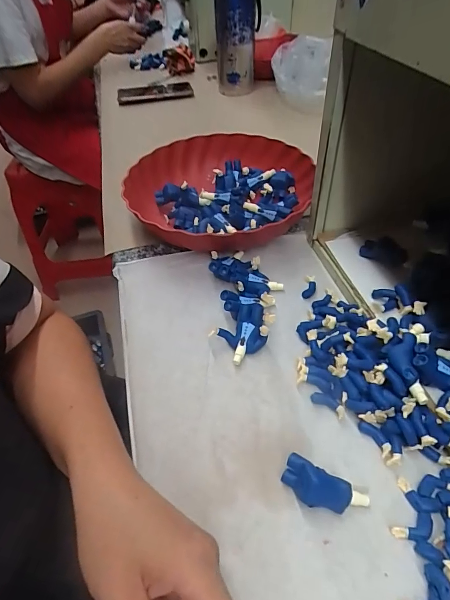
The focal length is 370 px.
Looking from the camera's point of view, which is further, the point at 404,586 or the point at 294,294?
the point at 294,294

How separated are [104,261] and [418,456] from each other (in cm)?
128.1

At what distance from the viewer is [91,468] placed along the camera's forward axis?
209 mm

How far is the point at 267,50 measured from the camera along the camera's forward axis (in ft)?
2.919

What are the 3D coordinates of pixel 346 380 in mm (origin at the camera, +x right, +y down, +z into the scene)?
(102, 68, 309)

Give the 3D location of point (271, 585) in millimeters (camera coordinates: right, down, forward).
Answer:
(29, 176, 226)

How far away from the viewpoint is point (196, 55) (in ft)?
3.277

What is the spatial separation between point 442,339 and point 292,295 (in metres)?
0.145

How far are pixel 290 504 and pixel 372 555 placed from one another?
0.057 meters

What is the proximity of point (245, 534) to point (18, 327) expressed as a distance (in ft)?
0.745

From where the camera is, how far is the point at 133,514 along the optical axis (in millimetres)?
187

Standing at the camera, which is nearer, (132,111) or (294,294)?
(294,294)

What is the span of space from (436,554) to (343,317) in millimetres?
186

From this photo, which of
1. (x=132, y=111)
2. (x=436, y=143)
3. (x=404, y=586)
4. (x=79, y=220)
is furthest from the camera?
(x=79, y=220)

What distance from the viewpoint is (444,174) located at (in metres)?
0.375

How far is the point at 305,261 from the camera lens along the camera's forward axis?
430mm

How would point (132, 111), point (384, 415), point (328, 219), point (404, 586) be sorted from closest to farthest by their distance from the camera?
1. point (404, 586)
2. point (384, 415)
3. point (328, 219)
4. point (132, 111)

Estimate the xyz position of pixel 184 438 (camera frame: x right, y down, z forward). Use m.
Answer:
(-0.033, 0.111, 0.294)

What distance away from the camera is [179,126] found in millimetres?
872

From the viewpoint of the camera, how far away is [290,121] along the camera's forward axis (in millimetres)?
772

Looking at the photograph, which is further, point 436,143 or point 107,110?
point 107,110

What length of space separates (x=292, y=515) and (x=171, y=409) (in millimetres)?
122

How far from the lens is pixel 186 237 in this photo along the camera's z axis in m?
0.401
